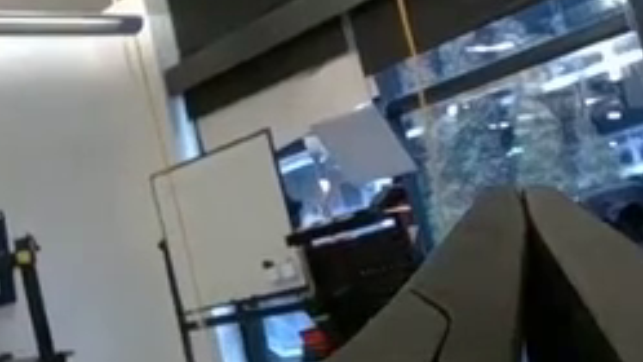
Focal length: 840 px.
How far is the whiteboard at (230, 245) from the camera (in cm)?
439.6
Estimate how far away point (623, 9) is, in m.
3.54
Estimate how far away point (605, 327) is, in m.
0.07
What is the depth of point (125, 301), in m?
4.47
